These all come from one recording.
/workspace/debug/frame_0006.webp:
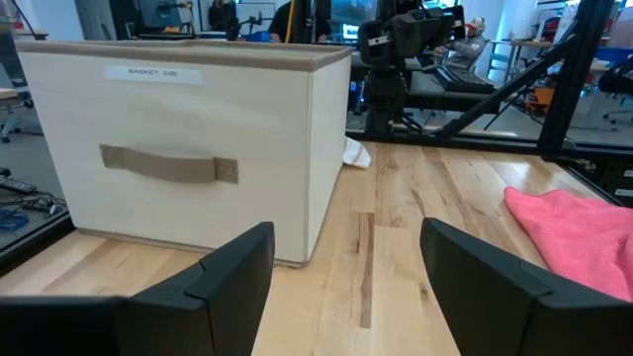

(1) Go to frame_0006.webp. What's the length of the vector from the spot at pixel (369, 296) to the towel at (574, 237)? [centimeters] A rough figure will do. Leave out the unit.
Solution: 27
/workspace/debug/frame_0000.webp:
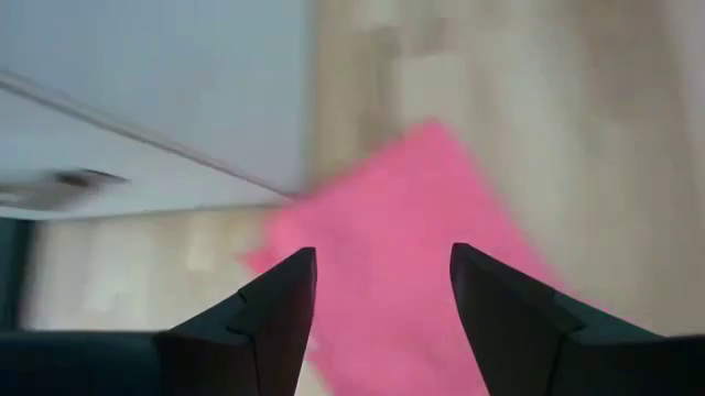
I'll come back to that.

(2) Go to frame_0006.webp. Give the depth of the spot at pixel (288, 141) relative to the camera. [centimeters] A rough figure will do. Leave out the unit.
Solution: 29
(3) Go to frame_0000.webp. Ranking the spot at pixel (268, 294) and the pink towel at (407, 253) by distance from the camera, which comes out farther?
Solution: pink towel at (407, 253)
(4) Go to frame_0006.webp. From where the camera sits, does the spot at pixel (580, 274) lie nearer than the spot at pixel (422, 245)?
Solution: no
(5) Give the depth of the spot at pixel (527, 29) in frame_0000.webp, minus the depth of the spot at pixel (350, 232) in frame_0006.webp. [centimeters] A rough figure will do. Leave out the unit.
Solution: -18
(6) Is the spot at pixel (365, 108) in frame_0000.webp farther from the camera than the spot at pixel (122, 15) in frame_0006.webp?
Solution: no
